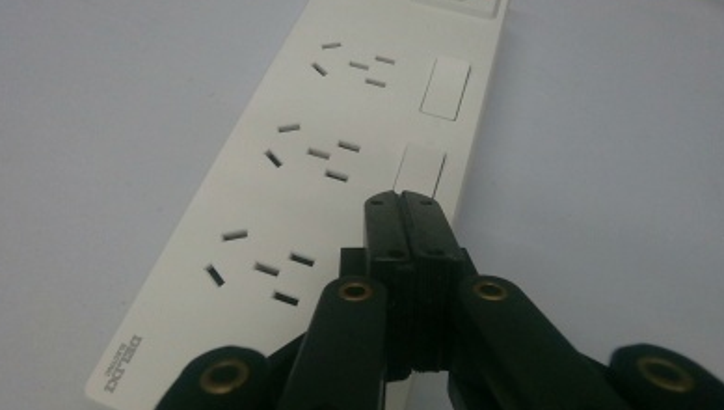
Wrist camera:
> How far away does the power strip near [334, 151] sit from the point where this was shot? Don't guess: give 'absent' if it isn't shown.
144 millimeters.
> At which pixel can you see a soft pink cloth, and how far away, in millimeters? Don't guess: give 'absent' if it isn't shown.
absent
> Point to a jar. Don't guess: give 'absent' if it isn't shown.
absent
